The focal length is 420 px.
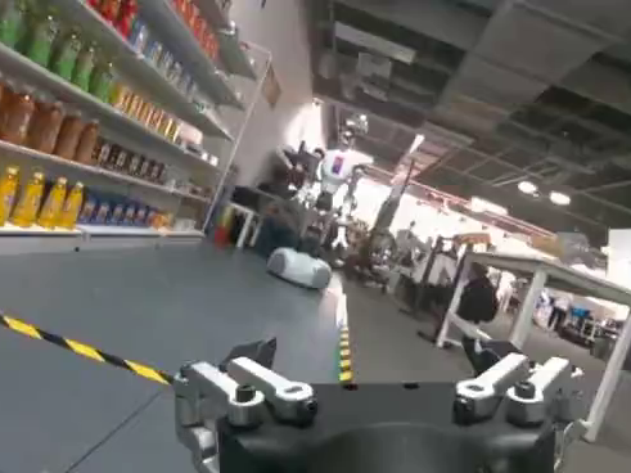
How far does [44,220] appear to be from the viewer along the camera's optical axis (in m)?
2.006

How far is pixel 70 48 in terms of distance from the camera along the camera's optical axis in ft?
5.801

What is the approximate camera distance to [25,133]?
173.3cm

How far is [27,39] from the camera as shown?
1.602m

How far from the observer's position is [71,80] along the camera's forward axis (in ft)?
6.255

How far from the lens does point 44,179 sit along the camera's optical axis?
1937mm

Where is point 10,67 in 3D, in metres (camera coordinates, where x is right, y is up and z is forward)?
(-1.085, 0.604, 1.592)

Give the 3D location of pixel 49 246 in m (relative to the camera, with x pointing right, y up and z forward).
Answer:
(-1.236, -0.045, 2.052)

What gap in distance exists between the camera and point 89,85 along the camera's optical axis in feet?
6.678

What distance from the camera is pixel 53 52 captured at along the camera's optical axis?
1753 millimetres

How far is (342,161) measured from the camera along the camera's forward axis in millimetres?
3832
